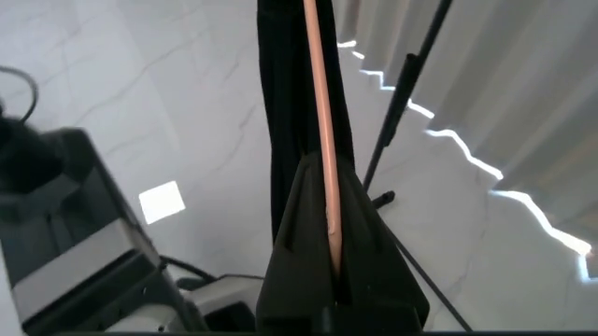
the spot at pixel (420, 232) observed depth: 118.4 cm.
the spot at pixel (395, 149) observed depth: 141.2 cm.
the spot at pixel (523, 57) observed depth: 100.8 cm.
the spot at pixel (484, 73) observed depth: 115.2 cm.
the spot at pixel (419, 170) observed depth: 134.7 cm.
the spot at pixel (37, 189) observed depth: 40.7 cm.
